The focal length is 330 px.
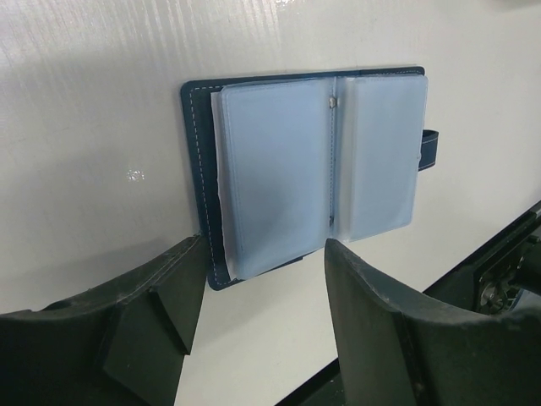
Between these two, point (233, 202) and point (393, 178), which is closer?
point (233, 202)

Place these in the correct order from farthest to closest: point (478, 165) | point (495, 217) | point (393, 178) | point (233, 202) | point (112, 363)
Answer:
point (495, 217) → point (478, 165) → point (393, 178) → point (233, 202) → point (112, 363)

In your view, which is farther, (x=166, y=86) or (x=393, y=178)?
(x=393, y=178)

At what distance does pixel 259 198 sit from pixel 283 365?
13.9 cm

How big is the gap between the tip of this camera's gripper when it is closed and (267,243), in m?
0.020

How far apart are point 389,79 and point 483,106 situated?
15.0cm

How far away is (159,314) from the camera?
0.093 metres

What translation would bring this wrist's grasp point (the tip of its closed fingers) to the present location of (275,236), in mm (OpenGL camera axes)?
(7, 0, -21)

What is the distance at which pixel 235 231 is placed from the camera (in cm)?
15.8

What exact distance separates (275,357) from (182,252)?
5.55 inches

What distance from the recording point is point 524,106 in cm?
31.0

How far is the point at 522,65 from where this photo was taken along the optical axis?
0.284 m

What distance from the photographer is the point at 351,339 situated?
0.306 ft

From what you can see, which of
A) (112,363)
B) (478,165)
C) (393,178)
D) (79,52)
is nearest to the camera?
(112,363)

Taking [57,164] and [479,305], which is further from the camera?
[479,305]

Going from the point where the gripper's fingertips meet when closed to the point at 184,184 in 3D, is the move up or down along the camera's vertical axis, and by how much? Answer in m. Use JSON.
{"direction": "up", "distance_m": 0.026}

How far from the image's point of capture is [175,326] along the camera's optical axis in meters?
0.105

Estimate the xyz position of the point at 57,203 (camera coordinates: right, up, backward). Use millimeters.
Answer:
(-82, 1, -127)

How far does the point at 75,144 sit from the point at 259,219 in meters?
0.083

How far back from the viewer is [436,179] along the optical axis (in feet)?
0.872

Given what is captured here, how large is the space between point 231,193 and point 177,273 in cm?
5.2

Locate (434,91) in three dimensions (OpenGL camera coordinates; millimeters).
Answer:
(116, 80, -230)

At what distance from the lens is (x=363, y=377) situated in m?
0.081

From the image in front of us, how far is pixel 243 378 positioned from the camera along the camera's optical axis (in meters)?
0.215

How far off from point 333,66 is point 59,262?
160mm

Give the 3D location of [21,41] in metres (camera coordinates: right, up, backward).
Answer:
(-0.081, 0.054, -0.108)

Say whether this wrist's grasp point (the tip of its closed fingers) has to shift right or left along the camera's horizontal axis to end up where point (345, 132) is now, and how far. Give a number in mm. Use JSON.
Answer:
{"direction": "right", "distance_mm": 43}
